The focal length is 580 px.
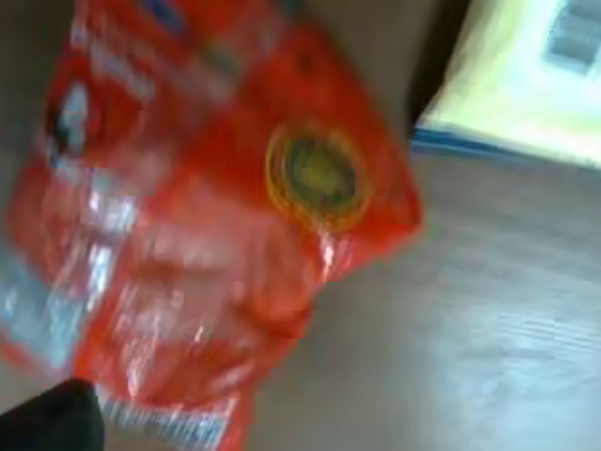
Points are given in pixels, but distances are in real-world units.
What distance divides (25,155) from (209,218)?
0.078 m

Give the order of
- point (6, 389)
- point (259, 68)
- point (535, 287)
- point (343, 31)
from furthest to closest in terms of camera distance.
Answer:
point (6, 389) → point (535, 287) → point (343, 31) → point (259, 68)

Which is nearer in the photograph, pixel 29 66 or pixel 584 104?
pixel 584 104

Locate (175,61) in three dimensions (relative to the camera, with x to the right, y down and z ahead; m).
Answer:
(-0.031, -0.041, 0.148)

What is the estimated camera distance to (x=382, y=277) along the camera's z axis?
0.680 ft

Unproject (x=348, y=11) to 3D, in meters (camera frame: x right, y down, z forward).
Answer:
(0.014, -0.064, 0.169)

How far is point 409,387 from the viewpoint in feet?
0.751

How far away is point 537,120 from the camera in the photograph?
0.158 metres

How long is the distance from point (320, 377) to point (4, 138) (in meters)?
0.138

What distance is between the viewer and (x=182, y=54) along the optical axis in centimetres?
14.7

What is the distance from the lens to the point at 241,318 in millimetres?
171

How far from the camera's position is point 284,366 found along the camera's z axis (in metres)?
0.229

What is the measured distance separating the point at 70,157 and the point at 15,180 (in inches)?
2.24

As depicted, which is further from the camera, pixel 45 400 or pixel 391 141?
pixel 391 141

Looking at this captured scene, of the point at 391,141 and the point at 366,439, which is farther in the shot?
the point at 366,439

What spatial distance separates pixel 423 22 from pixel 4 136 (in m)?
0.137

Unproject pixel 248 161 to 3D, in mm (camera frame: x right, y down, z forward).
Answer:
(-13, -17, 153)

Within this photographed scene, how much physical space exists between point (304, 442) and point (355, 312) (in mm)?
68

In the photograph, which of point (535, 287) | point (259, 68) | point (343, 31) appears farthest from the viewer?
point (535, 287)

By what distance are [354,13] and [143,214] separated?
0.273ft

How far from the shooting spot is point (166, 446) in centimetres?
25.0

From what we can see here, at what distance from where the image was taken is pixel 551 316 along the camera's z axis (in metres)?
0.210

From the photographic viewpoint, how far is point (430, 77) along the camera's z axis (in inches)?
6.88
